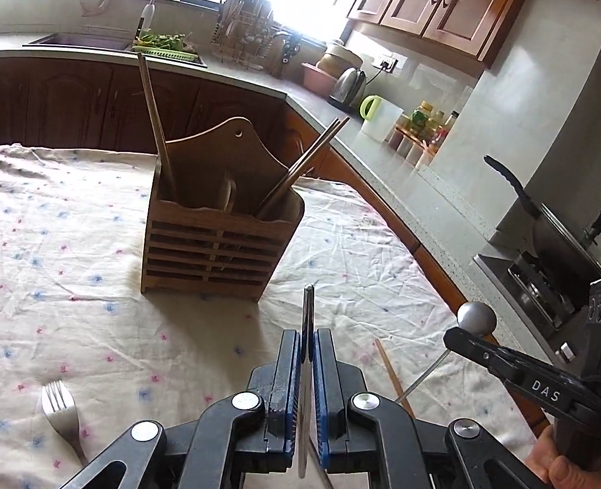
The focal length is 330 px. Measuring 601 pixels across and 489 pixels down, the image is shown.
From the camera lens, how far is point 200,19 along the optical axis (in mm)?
1332

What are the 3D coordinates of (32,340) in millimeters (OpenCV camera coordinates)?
(-245, 84, 214)

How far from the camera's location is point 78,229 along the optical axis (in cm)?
34.1

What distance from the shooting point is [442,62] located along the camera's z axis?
1.254 meters

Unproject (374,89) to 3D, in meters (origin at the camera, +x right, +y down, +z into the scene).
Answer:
(0.406, -0.862, 1.637)

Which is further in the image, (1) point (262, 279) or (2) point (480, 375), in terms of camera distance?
(2) point (480, 375)

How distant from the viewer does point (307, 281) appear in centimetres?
45.7

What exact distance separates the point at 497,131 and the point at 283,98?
33.57 inches

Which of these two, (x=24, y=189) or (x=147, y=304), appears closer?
(x=147, y=304)

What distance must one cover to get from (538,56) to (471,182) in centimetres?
48.0

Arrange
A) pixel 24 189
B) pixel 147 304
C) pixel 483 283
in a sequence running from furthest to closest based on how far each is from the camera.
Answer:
pixel 483 283 → pixel 24 189 → pixel 147 304

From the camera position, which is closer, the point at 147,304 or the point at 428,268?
the point at 147,304

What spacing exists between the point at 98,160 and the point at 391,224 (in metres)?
0.641

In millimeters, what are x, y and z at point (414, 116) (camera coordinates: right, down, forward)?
(491, -555, 1279)

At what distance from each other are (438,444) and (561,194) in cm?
106.4

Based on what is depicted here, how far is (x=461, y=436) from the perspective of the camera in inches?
2.42

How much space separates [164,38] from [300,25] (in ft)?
3.223

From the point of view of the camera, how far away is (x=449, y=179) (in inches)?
38.21

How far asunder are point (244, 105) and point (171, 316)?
113.9cm

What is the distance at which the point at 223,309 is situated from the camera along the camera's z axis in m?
0.352

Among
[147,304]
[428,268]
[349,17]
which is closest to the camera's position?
[147,304]

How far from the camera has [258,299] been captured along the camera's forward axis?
0.386 metres

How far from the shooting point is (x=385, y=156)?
106.5 cm
